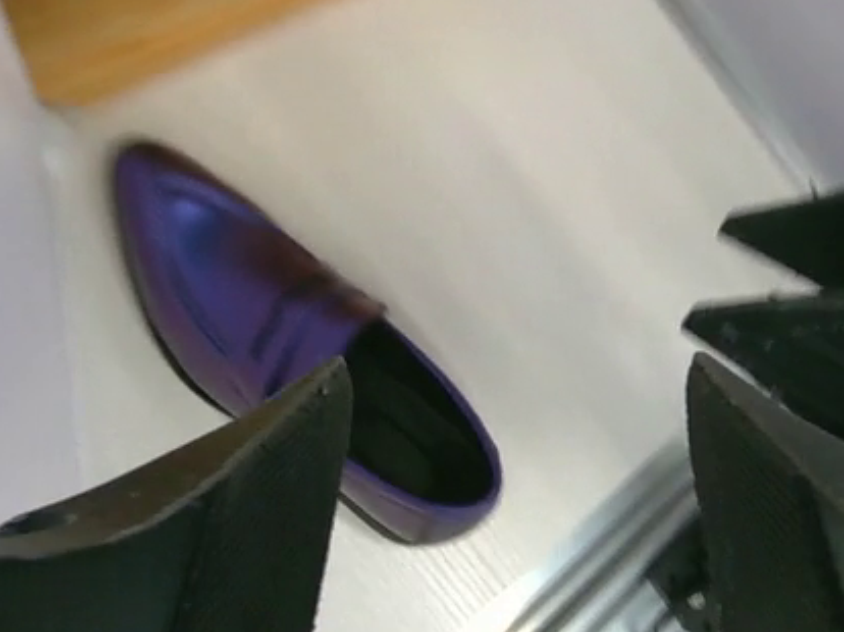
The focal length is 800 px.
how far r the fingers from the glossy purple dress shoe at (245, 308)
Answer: 13 inches
